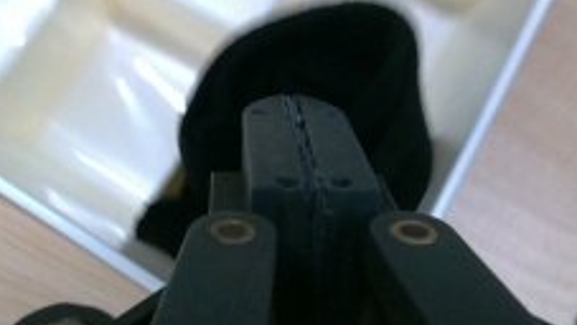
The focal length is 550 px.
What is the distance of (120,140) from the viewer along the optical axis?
0.636ft

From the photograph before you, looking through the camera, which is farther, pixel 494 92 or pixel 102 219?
pixel 102 219

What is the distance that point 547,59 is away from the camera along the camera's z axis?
0.680 feet

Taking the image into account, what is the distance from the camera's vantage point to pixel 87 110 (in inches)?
7.64

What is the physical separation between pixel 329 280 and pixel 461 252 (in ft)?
0.06

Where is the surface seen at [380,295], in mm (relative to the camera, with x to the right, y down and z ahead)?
(11, 16, 70)

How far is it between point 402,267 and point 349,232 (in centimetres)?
1.4

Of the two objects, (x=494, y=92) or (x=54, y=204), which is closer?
(x=494, y=92)

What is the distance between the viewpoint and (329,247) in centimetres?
7.9

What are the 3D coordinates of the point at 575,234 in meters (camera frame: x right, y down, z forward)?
(0.097, 0.024, 0.200)

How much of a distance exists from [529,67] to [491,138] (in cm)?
3.1

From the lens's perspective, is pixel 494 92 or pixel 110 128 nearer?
pixel 494 92

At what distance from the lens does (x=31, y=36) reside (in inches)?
5.90

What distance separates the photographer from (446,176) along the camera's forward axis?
101 mm

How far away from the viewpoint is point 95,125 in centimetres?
19.4

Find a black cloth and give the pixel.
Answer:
(313, 74)

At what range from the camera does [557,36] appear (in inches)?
8.21

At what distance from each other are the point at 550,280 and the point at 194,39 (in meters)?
0.15
